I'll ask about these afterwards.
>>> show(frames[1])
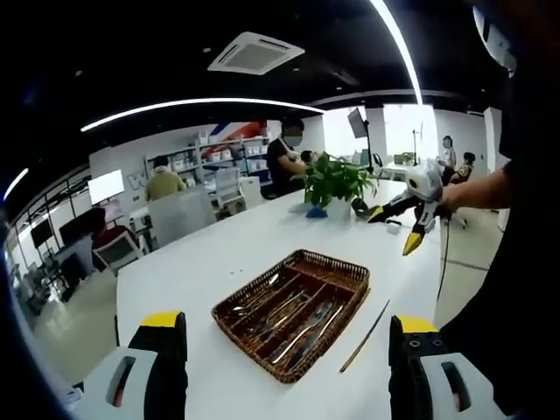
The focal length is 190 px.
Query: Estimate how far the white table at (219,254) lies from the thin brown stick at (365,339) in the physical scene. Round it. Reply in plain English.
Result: The 3D distance between the thin brown stick at (365,339) and the white table at (219,254) comes to 0.65 m.
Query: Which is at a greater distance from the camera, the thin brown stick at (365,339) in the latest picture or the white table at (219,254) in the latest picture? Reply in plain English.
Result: Of the thin brown stick at (365,339) in the latest picture and the white table at (219,254) in the latest picture, the more distant from the viewpoint is the white table.
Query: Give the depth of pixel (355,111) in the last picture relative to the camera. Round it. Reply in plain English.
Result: Pixel (355,111) in the last picture is at a depth of 1.75 m.
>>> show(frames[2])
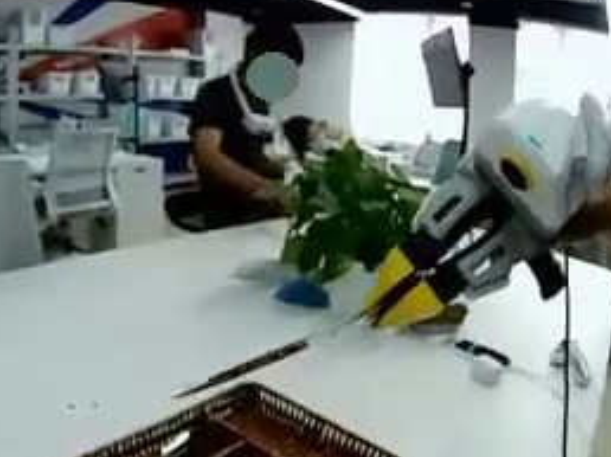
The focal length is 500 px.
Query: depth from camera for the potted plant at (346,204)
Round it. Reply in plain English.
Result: The camera is separated from the potted plant at (346,204) by 0.93 m.
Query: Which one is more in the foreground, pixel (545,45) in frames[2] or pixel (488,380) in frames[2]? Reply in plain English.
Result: Between pixel (545,45) in frames[2] and pixel (488,380) in frames[2], the one closer to the camera is pixel (488,380) in frames[2].
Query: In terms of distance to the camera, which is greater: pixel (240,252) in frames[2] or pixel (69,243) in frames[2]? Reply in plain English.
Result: Measured from the camera, the farther of pixel (240,252) in frames[2] and pixel (69,243) in frames[2] is pixel (69,243) in frames[2].
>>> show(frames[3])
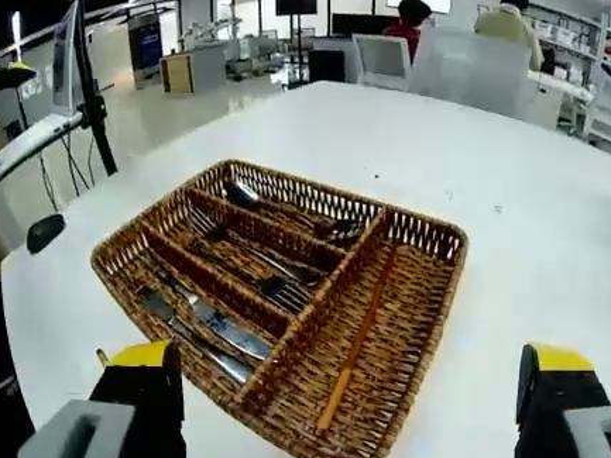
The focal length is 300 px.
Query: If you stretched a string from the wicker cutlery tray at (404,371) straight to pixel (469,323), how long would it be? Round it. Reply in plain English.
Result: A string stretched from the wicker cutlery tray at (404,371) to pixel (469,323) would measure 0.09 m.
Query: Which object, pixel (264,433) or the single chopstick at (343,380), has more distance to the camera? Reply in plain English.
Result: Comparing pixel (264,433) with the single chopstick at (343,380), the object at greater depth is the single chopstick at (343,380).
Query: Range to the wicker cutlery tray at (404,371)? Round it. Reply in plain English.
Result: The camera is separated from the wicker cutlery tray at (404,371) by 0.22 m.
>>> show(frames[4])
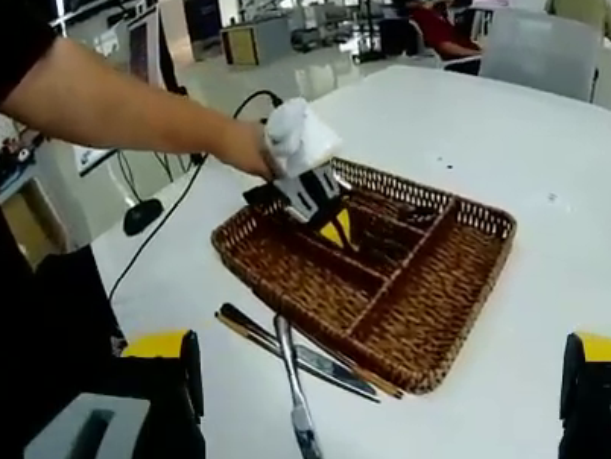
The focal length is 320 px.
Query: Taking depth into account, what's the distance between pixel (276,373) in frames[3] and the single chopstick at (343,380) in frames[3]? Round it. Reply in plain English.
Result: The Euclidean distance from pixel (276,373) in frames[3] to the single chopstick at (343,380) in frames[3] measures 0.05 m.
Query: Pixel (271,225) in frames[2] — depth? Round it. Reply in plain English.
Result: The camera depth at pixel (271,225) in frames[2] is 1.70 m.
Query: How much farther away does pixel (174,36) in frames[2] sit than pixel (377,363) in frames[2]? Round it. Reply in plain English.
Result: The additional distance from the camera to pixel (174,36) in frames[2], beyond pixel (377,363) in frames[2], is 5.37 m.
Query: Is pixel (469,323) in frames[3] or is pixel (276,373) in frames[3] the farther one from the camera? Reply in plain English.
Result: Seen from the camera, of pixel (469,323) in frames[3] and pixel (276,373) in frames[3] the further one is pixel (469,323) in frames[3].
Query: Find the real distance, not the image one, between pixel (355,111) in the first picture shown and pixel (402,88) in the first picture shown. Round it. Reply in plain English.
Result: Measured in 3D, the distance from pixel (355,111) in the first picture shown to pixel (402,88) in the first picture shown is 3.09 m.
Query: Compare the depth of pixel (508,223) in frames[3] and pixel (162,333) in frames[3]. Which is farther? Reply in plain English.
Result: Between pixel (508,223) in frames[3] and pixel (162,333) in frames[3], the more distant from the lens is pixel (508,223) in frames[3].
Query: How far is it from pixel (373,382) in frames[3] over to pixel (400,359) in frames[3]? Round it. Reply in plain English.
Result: From pixel (373,382) in frames[3] to pixel (400,359) in frames[3] it is 0.03 m.
